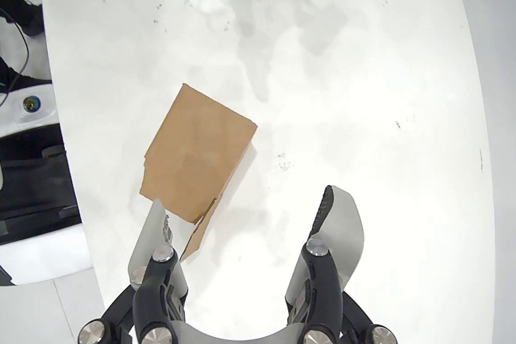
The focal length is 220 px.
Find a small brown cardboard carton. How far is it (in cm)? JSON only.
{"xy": [198, 147], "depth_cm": 20.6}
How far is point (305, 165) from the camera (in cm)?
29.5
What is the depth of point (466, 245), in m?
0.306
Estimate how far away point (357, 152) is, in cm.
29.5
